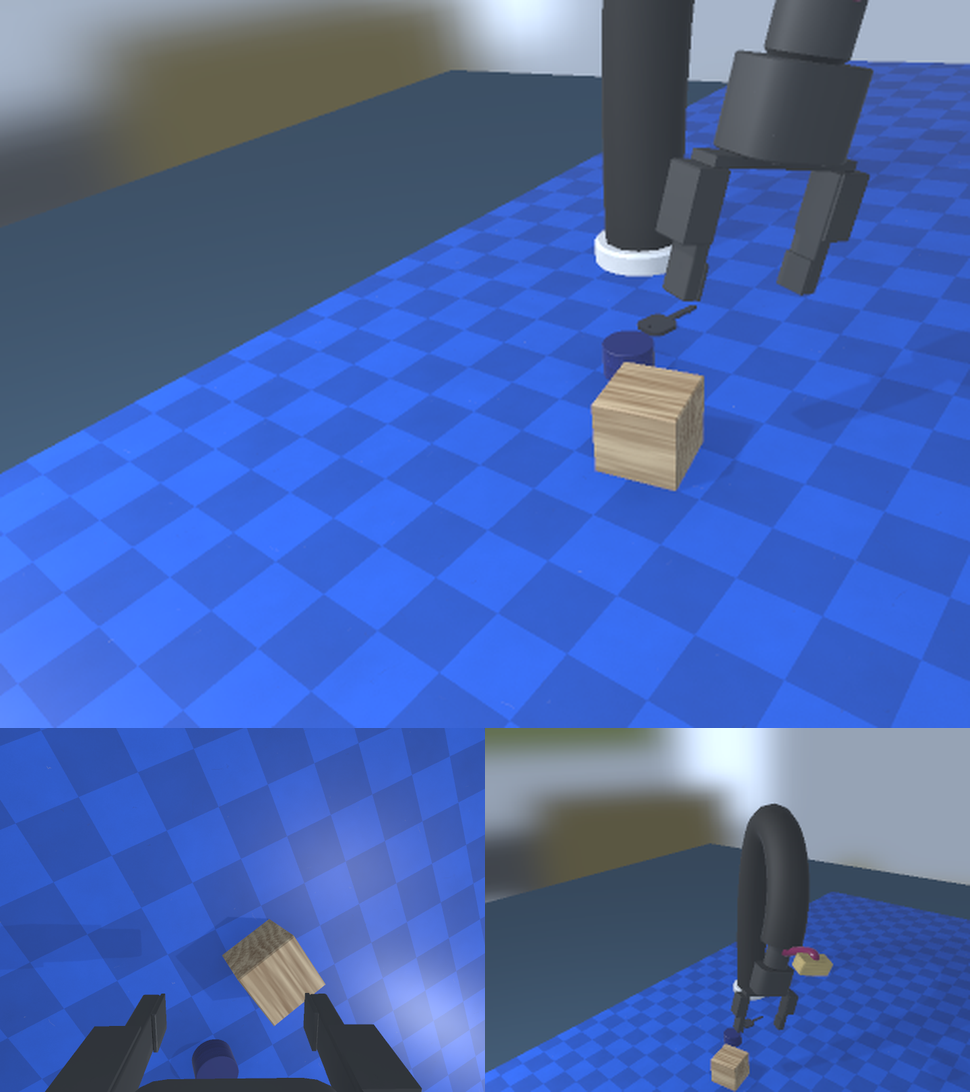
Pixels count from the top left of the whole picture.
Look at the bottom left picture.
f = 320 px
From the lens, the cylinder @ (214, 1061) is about 26.9 centimeters away.
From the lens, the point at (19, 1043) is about 24.6 centimeters away.
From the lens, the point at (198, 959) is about 27.2 centimeters away.
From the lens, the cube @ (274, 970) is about 23.5 centimeters away.
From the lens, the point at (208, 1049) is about 27.9 centimeters away.
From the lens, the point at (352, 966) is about 31.9 centimeters away.
